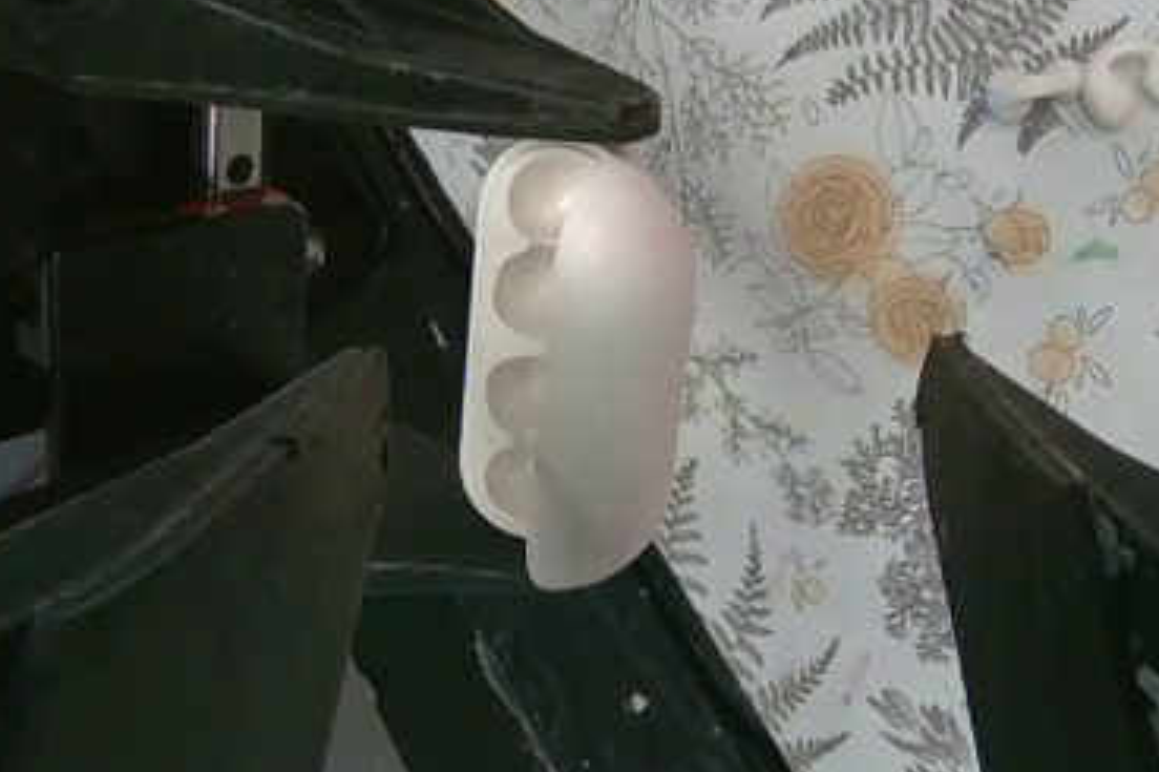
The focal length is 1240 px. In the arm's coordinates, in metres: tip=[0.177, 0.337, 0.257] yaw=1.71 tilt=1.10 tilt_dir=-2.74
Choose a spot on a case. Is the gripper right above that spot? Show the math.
Case: at (581, 360)
Where the gripper would land: (1043, 404)
Error right in the picture: about -0.021 m
Error up in the picture: about 0.003 m
Picture right, in the arm's axes = (cos(yaw), sin(yaw)) = (cos(1.71), sin(1.71)) = (-0.139, 0.990)
Picture up, in the arm's axes = (-sin(yaw), cos(yaw)) = (-0.990, -0.139)
Move = error right * picture right + error up * picture up = -0.021 * (-0.139, 0.990) + 0.003 * (-0.990, -0.139) = (0.000, -0.021) m
Goal = tip + move = (0.177, 0.337) + (0.000, -0.021) = (0.177, 0.316) m
Distance to move = sqrt(0.000^2 + (-0.021)^2) = 0.021 m
Lined up (within 0.02 m)? 0.021 >= 0.02, so no
